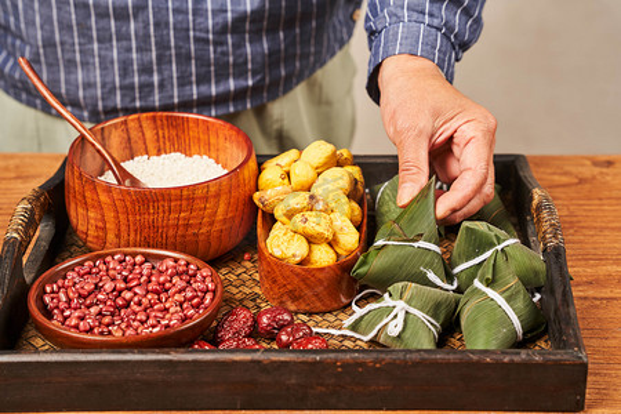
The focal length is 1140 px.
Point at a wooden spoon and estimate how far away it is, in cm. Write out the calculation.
Location: (80, 129)
Endpoints: (20, 58), (138, 186)
Size in the image = √((138 − 20)² + (186 − 58)²) = 174 px
True size ≈ 14.9 cm
Depth = focal length × true size ÷ size in the image = 1140 × 14.9 ÷ 174 = 97.6 cm
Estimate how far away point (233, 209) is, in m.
0.94
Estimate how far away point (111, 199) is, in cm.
90.5
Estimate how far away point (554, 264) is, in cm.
87.5
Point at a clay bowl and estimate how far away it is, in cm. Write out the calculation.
Location: (111, 341)
Endpoints: (28, 308), (220, 307)
Size in the image = √((220 − 28)² + (308 − 307)²) = 192 px
True size ≈ 13.9 cm
Depth = focal length × true size ÷ size in the image = 1140 × 13.9 ÷ 192 = 82.5 cm
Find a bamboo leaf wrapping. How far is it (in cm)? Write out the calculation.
Location: (411, 322)
Endpoints: (349, 329), (458, 301)
Size in the image = √((458 − 349)² + (329 − 301)²) = 113 px
True size ≈ 8.5 cm
Depth = focal length × true size ÷ size in the image = 1140 × 8.5 ÷ 113 = 85.8 cm
